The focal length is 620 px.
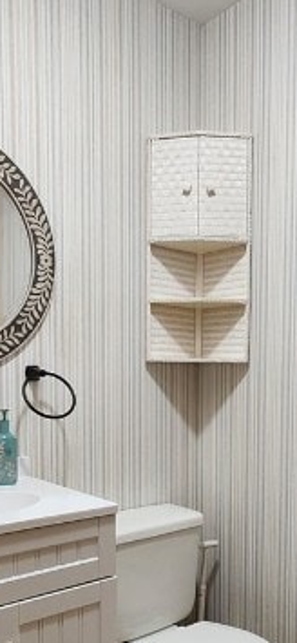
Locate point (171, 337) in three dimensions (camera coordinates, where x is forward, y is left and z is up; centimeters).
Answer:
(230, -8, -7)

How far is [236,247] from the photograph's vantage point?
2.28 m

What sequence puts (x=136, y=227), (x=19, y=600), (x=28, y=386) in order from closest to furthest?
(x=19, y=600), (x=28, y=386), (x=136, y=227)

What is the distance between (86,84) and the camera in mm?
2172

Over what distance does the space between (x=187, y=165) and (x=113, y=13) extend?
0.54 meters

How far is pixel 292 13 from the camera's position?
7.16ft

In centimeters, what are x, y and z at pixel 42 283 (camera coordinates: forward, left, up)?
(198, 32, 10)

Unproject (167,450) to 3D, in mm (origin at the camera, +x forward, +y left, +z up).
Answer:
(2307, -71, -488)

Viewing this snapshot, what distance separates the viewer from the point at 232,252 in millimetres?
2290

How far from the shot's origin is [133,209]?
7.43 ft

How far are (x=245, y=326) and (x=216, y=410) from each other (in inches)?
13.7

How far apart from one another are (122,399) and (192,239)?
1.96 feet

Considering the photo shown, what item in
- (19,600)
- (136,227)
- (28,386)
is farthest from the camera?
(136,227)

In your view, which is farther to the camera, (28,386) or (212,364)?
(212,364)

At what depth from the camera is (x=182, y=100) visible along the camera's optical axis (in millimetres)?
2473

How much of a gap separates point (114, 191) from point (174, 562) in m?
1.27

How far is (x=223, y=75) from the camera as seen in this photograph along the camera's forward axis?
2425mm

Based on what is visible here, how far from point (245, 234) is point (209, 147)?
31 centimetres

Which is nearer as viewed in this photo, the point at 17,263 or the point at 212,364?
the point at 17,263

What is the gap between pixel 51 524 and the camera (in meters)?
1.35

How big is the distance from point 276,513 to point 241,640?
0.47 meters

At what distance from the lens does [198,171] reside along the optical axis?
2.23 m
